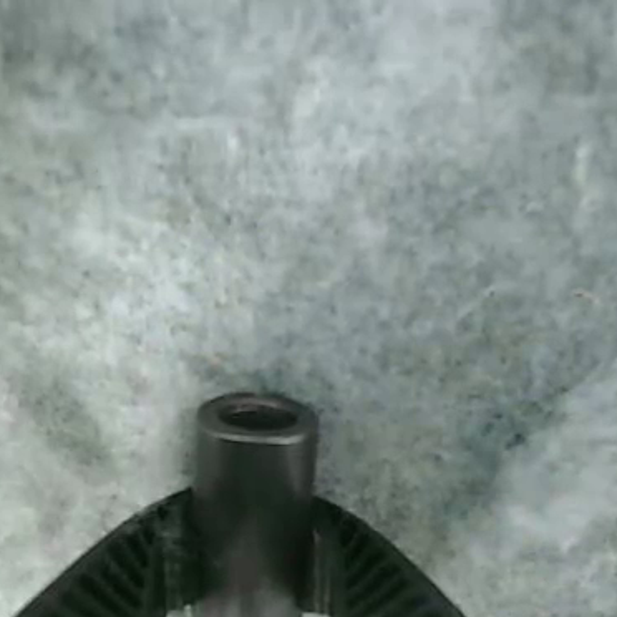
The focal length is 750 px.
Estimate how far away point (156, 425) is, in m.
0.12
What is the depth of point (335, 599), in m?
0.10
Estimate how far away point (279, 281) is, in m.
0.11
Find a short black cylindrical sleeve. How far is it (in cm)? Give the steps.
Pixel: (254, 458)
Edges: (195, 516), (310, 518)
Span in pixels = sqrt((310 - 195)^2 + (518 - 516)^2) = 115 px
Physical span ≈ 1.7 cm
Distance = focal length * physical span / span in pixels = 750 * 1.7 / 115 = 11.1 cm
